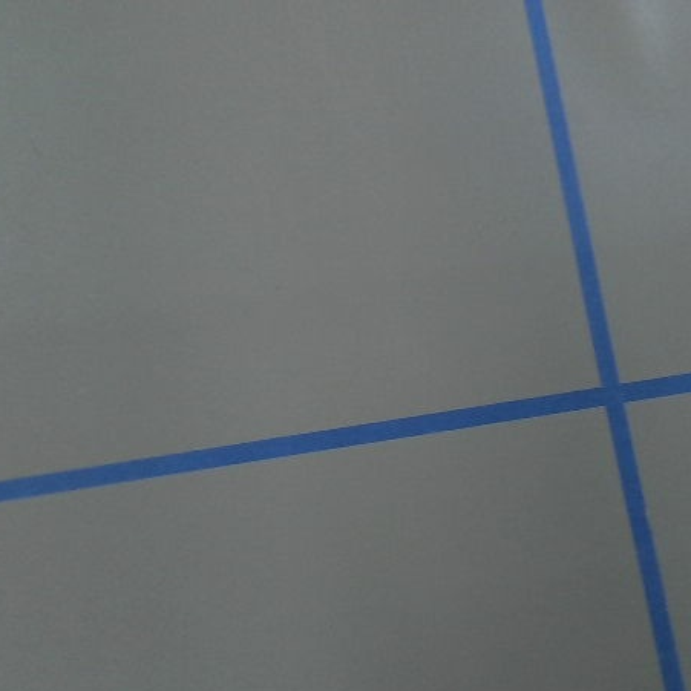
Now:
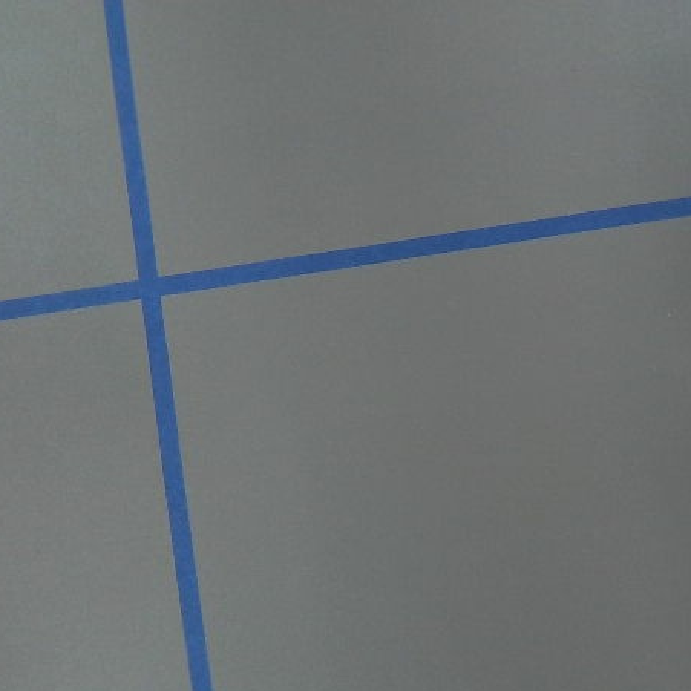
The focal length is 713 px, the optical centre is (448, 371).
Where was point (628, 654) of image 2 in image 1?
out of view
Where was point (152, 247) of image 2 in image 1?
out of view
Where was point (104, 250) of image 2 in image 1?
out of view
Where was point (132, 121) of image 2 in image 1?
out of view
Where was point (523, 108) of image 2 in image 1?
[243, 329]
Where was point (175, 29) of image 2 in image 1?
out of view
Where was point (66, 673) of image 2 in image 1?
out of view
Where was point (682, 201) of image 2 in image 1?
[398, 422]
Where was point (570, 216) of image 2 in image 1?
[286, 438]
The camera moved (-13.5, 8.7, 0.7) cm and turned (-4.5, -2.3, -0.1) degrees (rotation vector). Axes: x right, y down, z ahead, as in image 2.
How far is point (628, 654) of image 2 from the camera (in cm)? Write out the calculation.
Match in image 1: out of view, so can't triangulate
Estimated depth ≈ 36.0 cm
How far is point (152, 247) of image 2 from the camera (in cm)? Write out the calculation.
Match in image 1: out of view, so can't triangulate
Estimated depth ≈ 37.2 cm
